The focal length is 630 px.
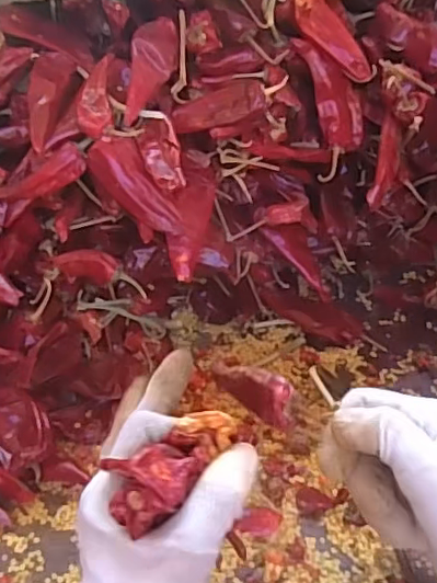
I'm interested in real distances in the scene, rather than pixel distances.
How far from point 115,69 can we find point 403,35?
0.732 feet

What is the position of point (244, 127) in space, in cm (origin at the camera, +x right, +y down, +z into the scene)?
(1.9, -11.5, 43.8)

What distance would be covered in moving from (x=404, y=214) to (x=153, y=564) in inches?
14.77

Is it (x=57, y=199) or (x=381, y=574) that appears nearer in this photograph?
(x=381, y=574)

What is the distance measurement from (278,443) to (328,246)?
16.7 cm

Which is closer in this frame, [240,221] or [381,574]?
[381,574]

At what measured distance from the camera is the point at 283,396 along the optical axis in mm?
358

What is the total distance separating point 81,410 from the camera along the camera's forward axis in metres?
0.471

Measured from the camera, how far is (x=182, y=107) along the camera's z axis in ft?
1.454

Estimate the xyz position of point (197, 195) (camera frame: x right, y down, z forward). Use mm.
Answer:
(-15, -69, 448)

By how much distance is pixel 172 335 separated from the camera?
52.7cm

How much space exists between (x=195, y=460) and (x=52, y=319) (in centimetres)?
22.1

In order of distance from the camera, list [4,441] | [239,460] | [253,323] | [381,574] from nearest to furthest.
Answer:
[239,460]
[381,574]
[4,441]
[253,323]

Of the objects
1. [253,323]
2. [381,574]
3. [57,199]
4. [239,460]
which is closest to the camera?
[239,460]

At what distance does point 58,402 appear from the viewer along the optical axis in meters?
0.470

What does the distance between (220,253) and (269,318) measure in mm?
88

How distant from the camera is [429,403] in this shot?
34.4cm

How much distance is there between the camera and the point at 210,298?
534 mm

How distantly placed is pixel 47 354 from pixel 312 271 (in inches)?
8.63

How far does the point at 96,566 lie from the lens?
0.296 meters

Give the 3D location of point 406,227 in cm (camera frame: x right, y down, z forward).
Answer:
(16.6, -5.7, 55.5)

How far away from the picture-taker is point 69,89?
45.3cm

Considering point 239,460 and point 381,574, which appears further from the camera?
point 381,574
